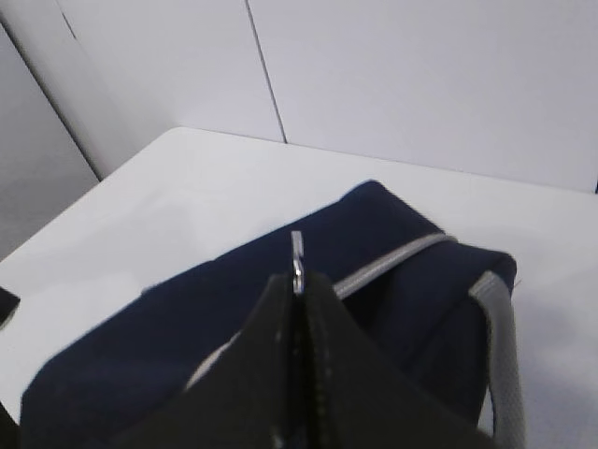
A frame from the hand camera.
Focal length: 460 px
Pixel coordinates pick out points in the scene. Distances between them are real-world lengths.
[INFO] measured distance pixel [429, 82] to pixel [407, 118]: 57 millimeters.
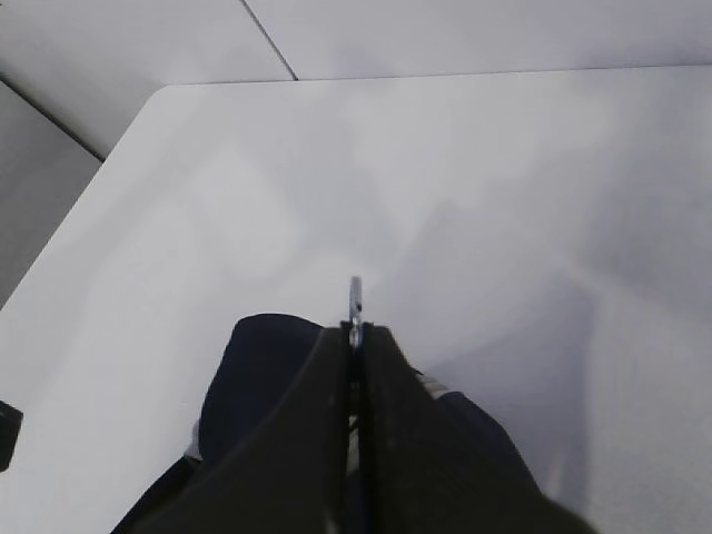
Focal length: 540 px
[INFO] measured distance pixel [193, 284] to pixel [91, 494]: 189 millimeters.
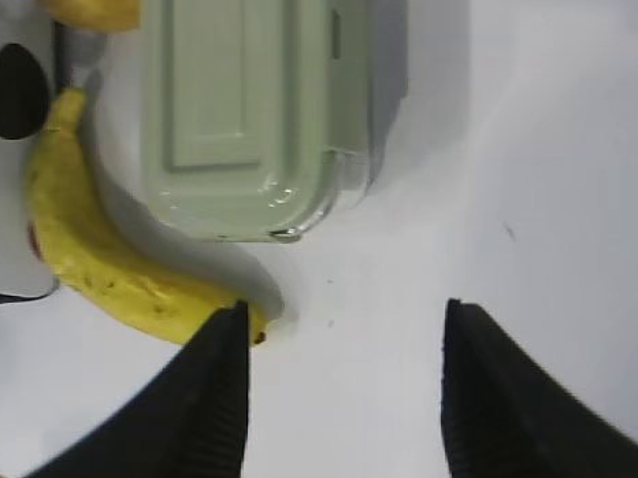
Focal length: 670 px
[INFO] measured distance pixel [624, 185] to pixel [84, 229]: 270 millimeters.
